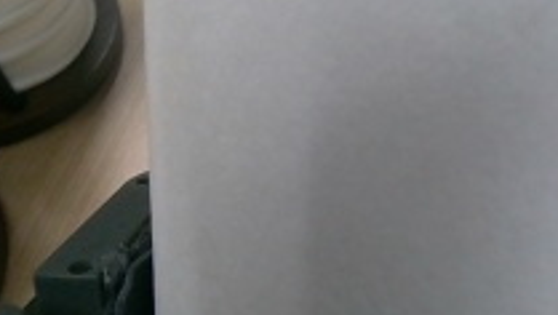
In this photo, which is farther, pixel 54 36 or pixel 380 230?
pixel 54 36

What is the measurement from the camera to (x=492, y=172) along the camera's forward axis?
0.152 ft

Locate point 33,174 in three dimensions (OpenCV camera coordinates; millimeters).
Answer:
(-84, 6, 213)

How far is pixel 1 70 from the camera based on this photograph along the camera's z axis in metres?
0.201

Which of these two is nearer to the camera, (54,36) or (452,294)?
(452,294)

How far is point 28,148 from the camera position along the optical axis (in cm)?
21.9

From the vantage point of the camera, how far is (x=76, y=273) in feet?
0.234

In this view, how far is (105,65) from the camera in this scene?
23.2cm

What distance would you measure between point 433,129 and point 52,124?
7.85 inches

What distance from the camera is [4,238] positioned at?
0.197 m

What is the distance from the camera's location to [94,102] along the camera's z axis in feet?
0.758

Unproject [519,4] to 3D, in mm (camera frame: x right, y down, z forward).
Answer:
(18, -12, 42)

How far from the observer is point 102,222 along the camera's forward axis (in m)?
0.082

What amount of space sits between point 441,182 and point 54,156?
0.634 ft

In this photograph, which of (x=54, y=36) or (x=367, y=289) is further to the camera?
(x=54, y=36)

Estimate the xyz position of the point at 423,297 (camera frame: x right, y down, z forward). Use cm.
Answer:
(1.3, 1.3, 5.1)

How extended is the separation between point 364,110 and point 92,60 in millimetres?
199

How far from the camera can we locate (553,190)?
4.6 cm
